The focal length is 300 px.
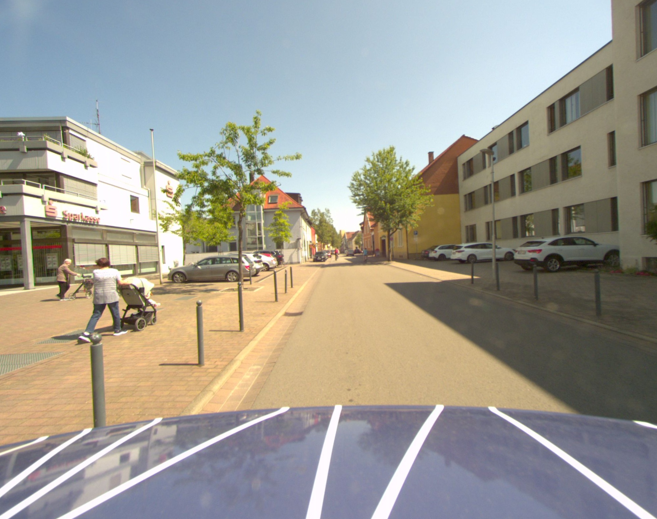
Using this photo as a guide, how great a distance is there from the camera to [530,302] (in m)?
7.93

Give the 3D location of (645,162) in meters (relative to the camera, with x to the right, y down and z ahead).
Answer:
(11.63, -3.54, 10.56)

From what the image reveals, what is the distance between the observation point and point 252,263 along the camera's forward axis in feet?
56.1

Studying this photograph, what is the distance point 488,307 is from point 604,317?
2.37 metres

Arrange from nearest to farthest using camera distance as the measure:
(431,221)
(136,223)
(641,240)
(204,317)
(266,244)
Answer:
(204,317)
(641,240)
(136,223)
(431,221)
(266,244)

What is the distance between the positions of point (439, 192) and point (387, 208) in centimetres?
934

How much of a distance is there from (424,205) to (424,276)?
62.4 ft

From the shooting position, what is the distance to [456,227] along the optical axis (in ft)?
106

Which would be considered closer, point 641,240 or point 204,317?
point 204,317

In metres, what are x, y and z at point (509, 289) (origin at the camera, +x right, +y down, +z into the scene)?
(6.24, 1.01, 10.15)

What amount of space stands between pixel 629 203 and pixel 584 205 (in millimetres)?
5952

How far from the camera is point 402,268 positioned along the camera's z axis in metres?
21.9

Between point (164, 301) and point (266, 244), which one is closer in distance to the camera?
point (164, 301)

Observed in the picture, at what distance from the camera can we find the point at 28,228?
47.8ft

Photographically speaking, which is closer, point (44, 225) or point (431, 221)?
point (44, 225)

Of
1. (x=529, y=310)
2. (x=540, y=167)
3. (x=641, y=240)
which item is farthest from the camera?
(x=540, y=167)

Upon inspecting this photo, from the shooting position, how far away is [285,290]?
42.4 ft

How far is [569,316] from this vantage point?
6357 millimetres

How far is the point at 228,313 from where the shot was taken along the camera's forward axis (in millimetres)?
8674

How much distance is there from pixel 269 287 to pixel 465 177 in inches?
1025

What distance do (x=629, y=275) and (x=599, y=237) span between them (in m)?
6.64

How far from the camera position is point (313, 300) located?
10627 millimetres

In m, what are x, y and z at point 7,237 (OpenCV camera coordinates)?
(-18.81, -1.30, 18.27)
